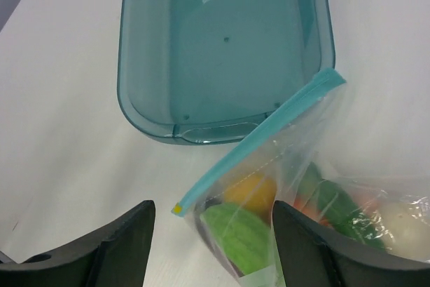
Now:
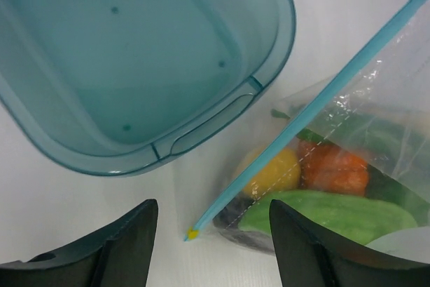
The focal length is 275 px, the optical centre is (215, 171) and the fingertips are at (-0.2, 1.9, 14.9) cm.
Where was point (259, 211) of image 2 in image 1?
[217, 210]
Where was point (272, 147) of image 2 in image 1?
[234, 153]
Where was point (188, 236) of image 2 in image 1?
[173, 209]
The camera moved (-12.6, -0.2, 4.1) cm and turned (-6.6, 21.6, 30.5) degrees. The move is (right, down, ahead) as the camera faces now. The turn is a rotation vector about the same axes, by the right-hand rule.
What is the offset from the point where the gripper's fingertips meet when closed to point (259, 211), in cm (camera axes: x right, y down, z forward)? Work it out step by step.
Match in image 1: (217, 210)
Lens distortion: small
Corrected for the turn = (217, 210) rotated by (6.6, -21.6, -30.5) degrees = (127, 202)
Parallax in x = 127 - 259 = -132 px
Pixels from centre = 127 - 215 = -88 px
Depth = (focal length * move right - pixels from centre * move ahead) / parallax = (275 * (-12.6) - (-88) * 4.1) / (-132) = (-3465 - (-360.8)) / (-132) = -3104.2 / (-132) = 23.5 cm
Right of the camera = (x - centre x) * depth / focal length = (259 - 215) * 23.5 / 275 = 3.8 cm
Down from the camera = (y - centre y) * depth / focal length = (211 - 171) * 23.5 / 275 = 3.4 cm
Offset = (right, down, depth) - fingertips = (3.8, 3.4, 23.5) - (-0.2, 1.9, 14.9) = (4.0, 1.5, 8.6) cm
Would the fingertips close on that exact spot? no
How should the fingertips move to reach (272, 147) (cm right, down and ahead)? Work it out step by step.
Match in image 1: (234, 153)
Lens distortion: small
Corrected for the turn = (234, 153) rotated by (6.6, -21.6, -30.5) degrees = (110, 141)
Parallax in x = 110 - 272 = -162 px
Pixels from centre = 110 - 215 = -105 px
Depth = (focal length * move right - pixels from centre * move ahead) / parallax = (275 * (-12.6) - (-105) * 4.1) / (-162) = (-3465 - (-430.5)) / (-162) = -3034.5 / (-162) = 18.7 cm
Right of the camera = (x - centre x) * depth / focal length = (272 - 215) * 18.7 / 275 = 3.9 cm
Down from the camera = (y - centre y) * depth / focal length = (147 - 171) * 18.7 / 275 = -1.6 cm
Offset = (right, down, depth) - fingertips = (3.9, -1.6, 18.7) - (-0.2, 1.9, 14.9) = (4.1, -3.5, 3.8) cm
Would the fingertips close on that exact spot? no
